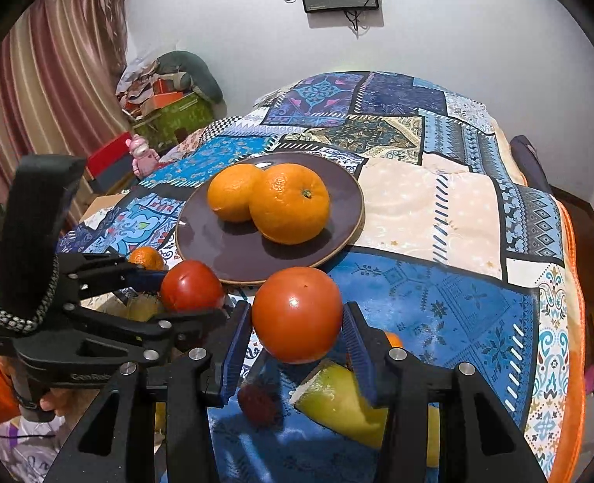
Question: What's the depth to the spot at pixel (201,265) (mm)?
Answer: 166

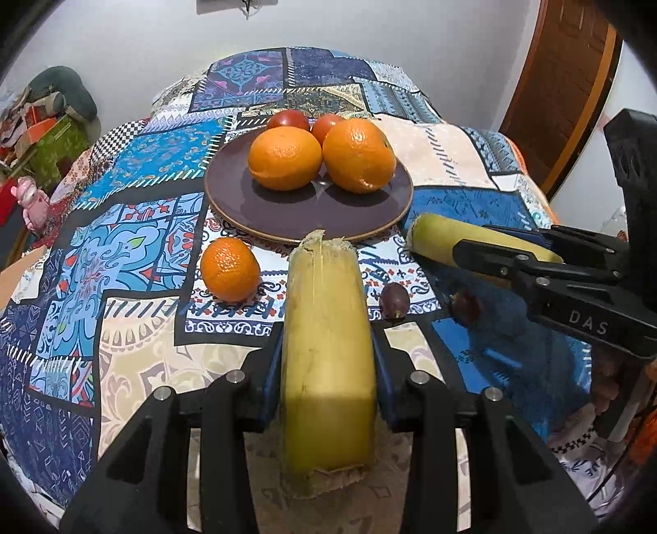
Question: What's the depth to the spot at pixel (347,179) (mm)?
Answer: 196

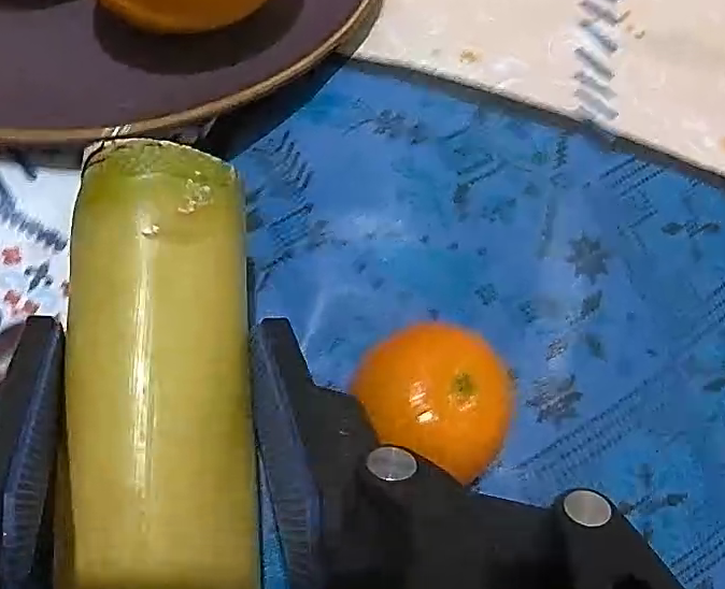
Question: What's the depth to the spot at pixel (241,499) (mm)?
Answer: 104

